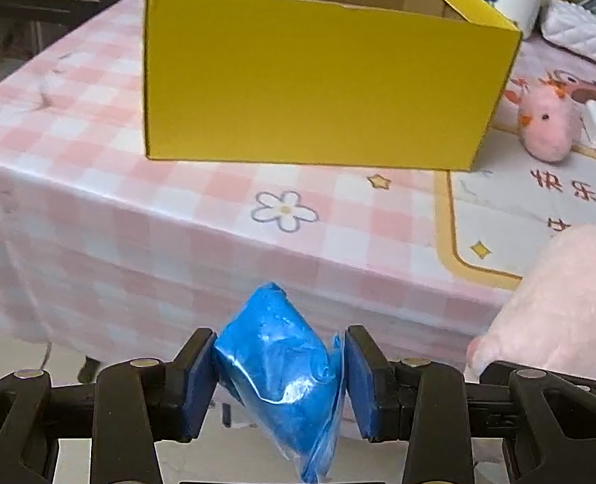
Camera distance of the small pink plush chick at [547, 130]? ~40 cm
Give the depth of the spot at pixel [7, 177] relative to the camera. ~31 cm
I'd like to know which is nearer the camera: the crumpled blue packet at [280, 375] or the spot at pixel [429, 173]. the crumpled blue packet at [280, 375]
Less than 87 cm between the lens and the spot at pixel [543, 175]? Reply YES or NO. YES
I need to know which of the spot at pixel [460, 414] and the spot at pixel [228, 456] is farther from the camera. the spot at pixel [228, 456]
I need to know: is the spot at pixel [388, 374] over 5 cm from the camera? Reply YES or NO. YES
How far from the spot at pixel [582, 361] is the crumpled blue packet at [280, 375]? ~10 cm
